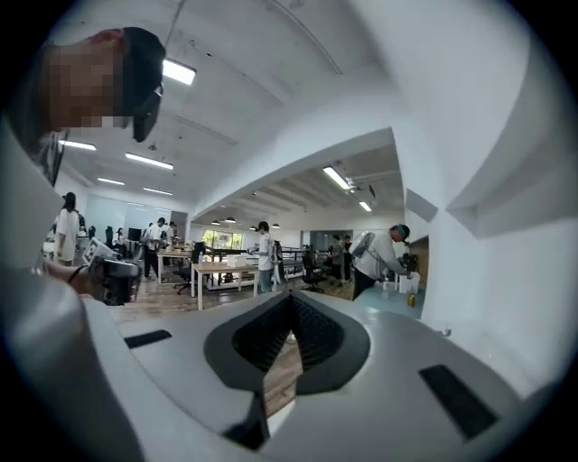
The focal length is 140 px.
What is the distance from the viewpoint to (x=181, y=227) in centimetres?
548.0

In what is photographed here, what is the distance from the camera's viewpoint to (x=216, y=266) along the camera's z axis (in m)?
2.275

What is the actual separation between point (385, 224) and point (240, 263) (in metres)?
5.344

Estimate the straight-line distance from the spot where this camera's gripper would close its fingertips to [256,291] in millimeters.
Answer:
3054

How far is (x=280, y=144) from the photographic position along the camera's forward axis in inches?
60.10

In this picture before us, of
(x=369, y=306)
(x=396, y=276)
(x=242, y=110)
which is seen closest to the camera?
(x=369, y=306)

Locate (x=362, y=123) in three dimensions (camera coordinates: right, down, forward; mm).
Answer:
(566, -813, 852)

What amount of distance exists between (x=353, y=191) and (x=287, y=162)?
2.749 meters

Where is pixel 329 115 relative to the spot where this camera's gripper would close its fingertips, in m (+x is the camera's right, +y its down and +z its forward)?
(0.374, -1.120, 0.965)

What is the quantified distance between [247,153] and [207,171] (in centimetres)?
317.0

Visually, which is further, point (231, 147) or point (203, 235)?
point (203, 235)

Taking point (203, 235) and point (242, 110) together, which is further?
point (203, 235)

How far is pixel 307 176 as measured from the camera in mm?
4050

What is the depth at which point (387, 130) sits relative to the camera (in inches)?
29.60

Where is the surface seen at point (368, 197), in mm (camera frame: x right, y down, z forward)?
(2408, -894, 3834)

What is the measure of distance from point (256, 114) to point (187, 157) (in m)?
2.943

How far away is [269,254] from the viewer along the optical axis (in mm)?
2346

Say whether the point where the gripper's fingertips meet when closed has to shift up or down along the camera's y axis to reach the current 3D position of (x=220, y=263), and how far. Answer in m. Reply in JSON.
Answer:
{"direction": "down", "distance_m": 0.755}

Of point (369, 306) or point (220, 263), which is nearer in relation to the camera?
point (369, 306)

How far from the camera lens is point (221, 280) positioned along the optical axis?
120.67 inches

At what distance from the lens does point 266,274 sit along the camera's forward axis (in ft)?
7.723

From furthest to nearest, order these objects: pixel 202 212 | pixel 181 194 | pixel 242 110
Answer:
pixel 181 194
pixel 202 212
pixel 242 110

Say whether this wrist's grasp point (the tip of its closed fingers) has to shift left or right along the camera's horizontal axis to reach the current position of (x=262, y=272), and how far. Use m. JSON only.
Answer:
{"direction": "left", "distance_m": 0.502}

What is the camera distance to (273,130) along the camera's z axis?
1.679 metres

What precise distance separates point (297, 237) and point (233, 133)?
4.060 m

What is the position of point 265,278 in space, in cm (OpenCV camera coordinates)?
(-44.9, 94.6, 235.3)

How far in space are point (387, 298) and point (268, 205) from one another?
560.4 cm
